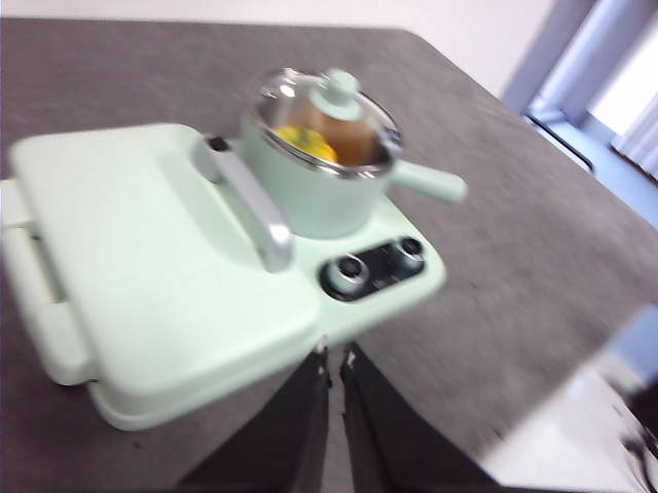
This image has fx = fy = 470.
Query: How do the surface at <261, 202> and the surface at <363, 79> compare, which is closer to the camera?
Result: the surface at <261, 202>
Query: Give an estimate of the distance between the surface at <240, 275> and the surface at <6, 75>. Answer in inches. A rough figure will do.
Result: 17 inches
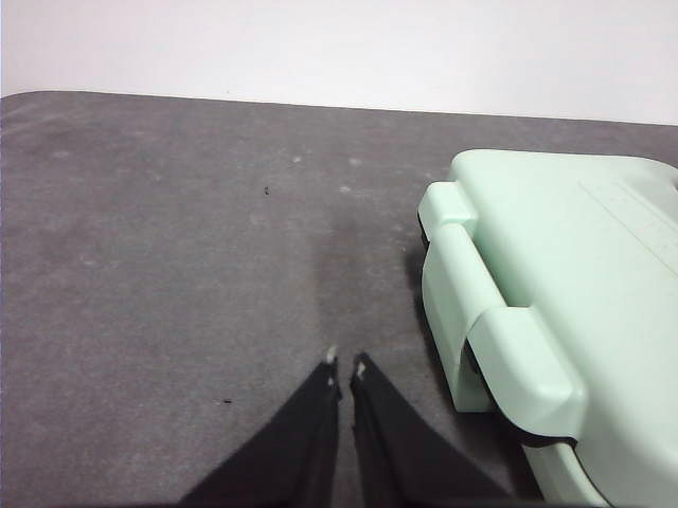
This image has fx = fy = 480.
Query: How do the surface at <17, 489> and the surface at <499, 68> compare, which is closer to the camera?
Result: the surface at <17, 489>
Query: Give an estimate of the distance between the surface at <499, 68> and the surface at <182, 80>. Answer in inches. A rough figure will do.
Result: 17 inches
